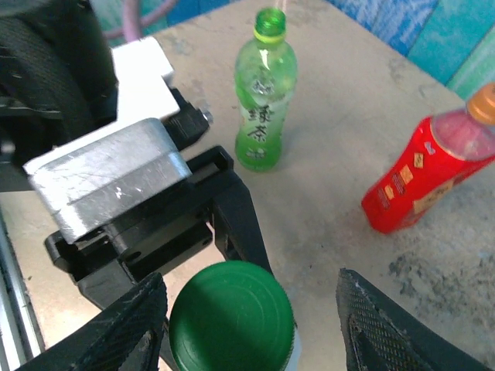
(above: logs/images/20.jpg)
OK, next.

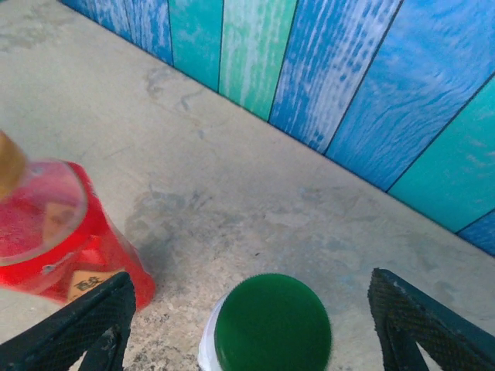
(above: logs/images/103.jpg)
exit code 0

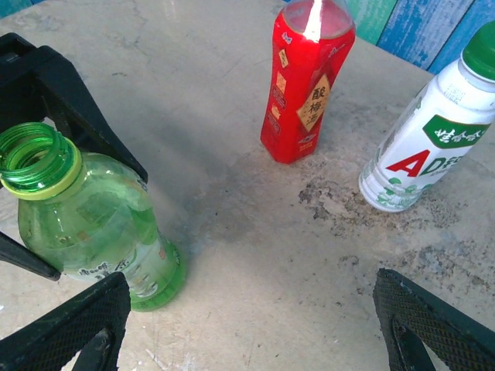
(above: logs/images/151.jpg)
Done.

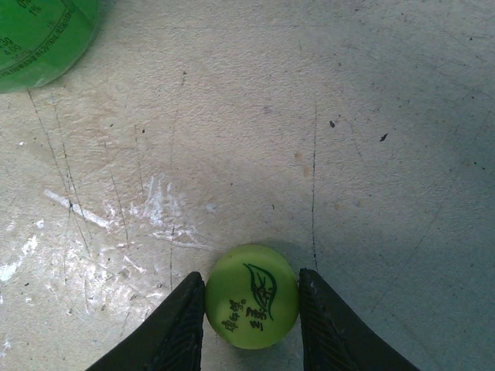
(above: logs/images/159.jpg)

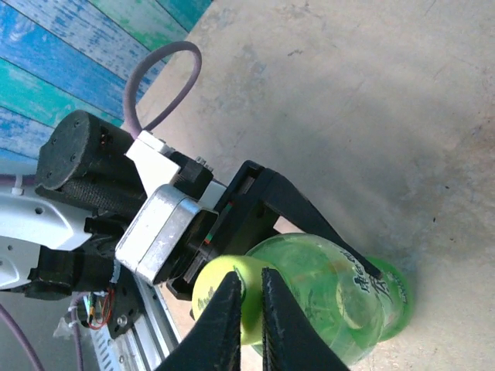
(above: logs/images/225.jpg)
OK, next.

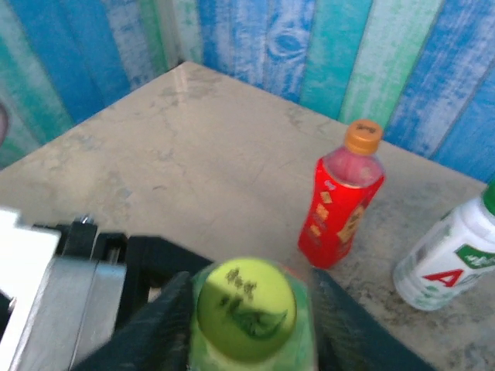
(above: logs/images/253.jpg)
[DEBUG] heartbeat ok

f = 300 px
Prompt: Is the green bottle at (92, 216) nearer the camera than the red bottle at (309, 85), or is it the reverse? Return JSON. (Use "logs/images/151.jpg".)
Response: {"value": "green bottle"}

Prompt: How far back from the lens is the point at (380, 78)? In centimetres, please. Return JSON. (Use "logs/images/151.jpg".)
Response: {"value_cm": 46.9}

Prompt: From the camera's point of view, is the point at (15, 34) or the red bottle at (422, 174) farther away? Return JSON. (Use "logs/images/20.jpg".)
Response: {"value": "red bottle at (422, 174)"}

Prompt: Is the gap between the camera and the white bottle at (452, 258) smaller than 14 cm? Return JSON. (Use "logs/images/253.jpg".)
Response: {"value": false}

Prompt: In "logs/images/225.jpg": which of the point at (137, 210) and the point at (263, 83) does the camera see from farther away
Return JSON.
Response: {"value": "point at (263, 83)"}

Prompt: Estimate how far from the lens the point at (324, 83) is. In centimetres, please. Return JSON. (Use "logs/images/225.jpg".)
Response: {"value_cm": 37.2}

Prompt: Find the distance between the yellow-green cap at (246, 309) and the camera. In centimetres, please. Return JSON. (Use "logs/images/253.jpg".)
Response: {"value_cm": 8.5}

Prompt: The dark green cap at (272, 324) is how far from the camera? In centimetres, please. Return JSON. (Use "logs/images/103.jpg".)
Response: {"value_cm": 10.0}

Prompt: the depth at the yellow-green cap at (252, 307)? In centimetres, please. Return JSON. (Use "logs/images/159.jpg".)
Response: {"value_cm": 9.0}

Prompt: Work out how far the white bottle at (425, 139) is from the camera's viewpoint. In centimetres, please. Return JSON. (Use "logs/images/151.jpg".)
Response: {"value_cm": 25.0}

